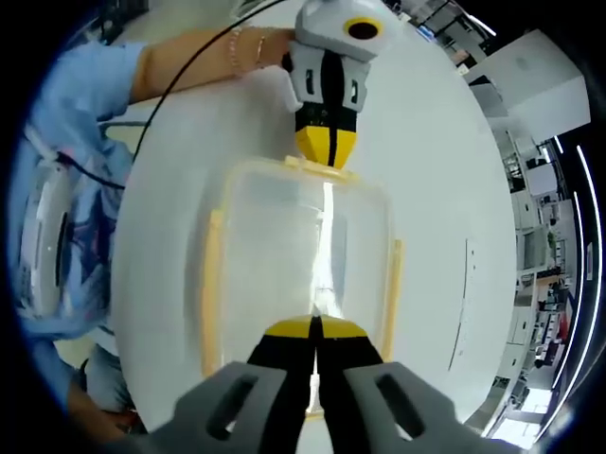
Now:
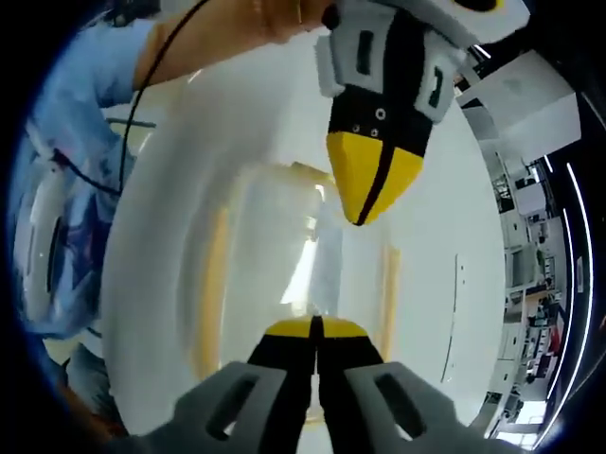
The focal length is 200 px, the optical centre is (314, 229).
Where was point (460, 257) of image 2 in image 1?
[470, 242]
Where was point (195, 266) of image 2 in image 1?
[194, 267]
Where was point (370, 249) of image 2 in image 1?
[375, 238]
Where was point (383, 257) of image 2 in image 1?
[388, 246]
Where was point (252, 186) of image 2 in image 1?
[246, 181]
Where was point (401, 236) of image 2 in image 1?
[407, 223]
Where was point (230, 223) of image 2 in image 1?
[226, 221]
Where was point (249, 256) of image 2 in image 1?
[247, 254]
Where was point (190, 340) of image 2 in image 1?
[195, 339]
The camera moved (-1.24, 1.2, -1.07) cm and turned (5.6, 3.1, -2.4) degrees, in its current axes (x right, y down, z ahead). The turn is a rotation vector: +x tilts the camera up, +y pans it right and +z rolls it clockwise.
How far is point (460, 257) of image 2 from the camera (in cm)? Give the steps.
Match in image 1: (470, 242)
Lens distortion: too large to triangulate
Depth by eye ~ 36.7 cm
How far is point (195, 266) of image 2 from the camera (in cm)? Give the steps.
Match in image 1: (194, 267)
Lens distortion: too large to triangulate
Depth by eye ~ 16.6 cm
